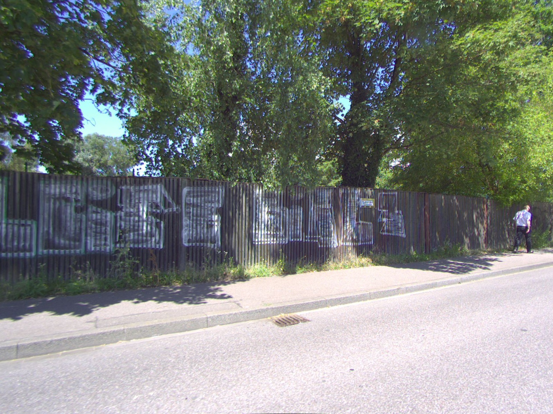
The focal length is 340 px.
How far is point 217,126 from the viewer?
24.6 feet

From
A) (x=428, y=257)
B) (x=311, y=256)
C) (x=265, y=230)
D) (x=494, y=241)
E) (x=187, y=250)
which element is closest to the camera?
(x=187, y=250)

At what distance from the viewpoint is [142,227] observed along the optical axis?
22.2ft

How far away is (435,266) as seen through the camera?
8.51 metres

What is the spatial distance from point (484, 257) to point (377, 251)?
3.47 m

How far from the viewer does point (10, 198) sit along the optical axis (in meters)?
5.87

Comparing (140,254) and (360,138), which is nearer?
(140,254)

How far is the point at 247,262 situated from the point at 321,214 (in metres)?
2.43

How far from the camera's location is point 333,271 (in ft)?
25.7

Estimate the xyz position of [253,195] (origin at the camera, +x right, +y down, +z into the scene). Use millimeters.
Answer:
(-516, -249, 7890)

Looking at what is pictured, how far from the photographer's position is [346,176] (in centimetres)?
1081

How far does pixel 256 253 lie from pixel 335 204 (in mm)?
2474

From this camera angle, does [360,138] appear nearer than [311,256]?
No

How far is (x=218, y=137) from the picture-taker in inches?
281

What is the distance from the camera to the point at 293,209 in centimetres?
838

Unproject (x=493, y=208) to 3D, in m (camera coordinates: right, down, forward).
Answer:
(8.98, 0.06, 13.76)

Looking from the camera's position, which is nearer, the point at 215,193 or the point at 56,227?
the point at 56,227

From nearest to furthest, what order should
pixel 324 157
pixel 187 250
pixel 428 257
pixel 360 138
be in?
pixel 187 250 → pixel 428 257 → pixel 360 138 → pixel 324 157

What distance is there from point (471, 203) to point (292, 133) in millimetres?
9156

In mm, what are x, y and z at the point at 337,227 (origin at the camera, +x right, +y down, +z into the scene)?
(1623, 538, 8992)

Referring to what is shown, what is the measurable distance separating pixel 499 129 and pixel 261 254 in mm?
7240

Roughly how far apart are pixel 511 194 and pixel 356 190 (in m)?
8.66

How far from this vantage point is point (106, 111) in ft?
17.4
